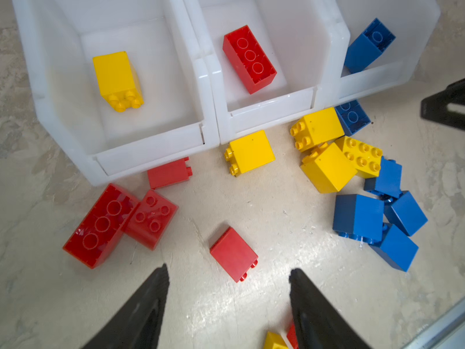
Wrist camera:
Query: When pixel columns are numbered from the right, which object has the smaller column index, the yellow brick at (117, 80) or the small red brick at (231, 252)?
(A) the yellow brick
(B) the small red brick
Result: B
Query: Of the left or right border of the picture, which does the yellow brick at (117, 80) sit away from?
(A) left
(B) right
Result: B
